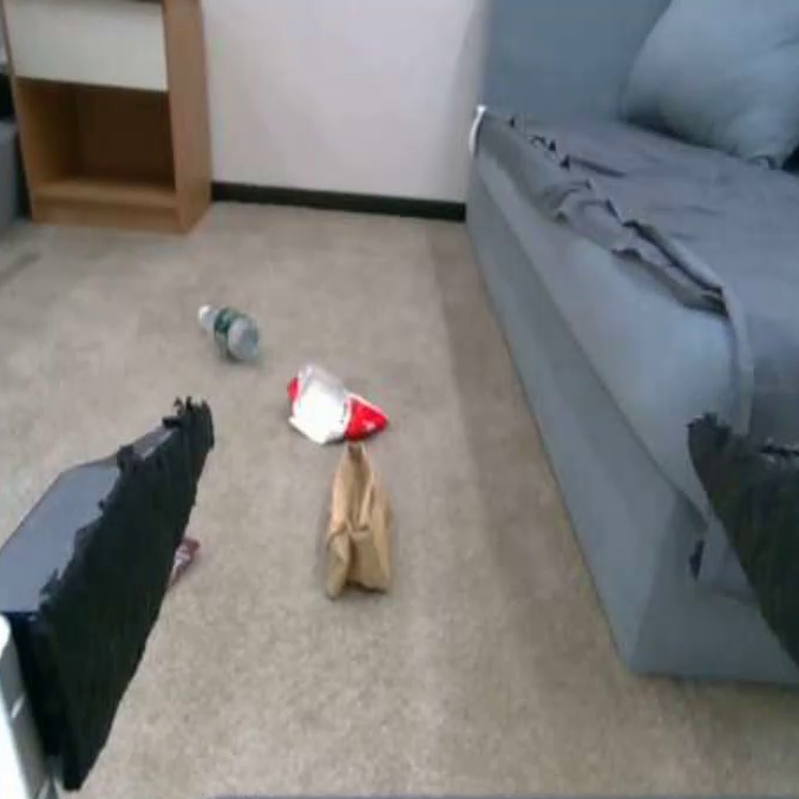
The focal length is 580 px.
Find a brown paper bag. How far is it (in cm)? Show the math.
Pixel: (359, 511)
Edge pixels: (357, 585), (360, 444)
Size in pixels = √((360 − 357)² + (585 − 444)²) = 141 px
Real size ≈ 17.3 cm
Depth = focal length × real size ÷ size in pixels = 580 × 17.3 ÷ 141 = 71.2 cm
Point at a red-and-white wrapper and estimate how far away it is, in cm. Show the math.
Pixel: (331, 414)
Edge pixels: (290, 384), (364, 437)
Size in pixels = √((364 − 290)² + (437 − 384)²) = 91 px
Real size ≈ 13.9 cm
Depth = focal length × real size ÷ size in pixels = 580 × 13.9 ÷ 91 = 88.6 cm
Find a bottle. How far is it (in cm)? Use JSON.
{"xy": [233, 328], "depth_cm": 101.2}
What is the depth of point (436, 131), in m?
1.802
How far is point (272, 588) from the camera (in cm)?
65.4
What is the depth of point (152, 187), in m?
1.594
